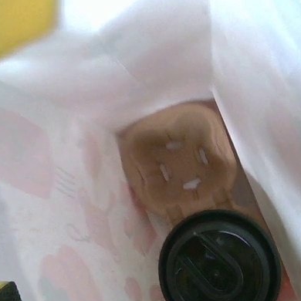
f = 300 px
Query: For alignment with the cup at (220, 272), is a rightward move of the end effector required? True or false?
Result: True.
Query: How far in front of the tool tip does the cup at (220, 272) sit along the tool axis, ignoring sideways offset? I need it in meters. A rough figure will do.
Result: 0.09 m.
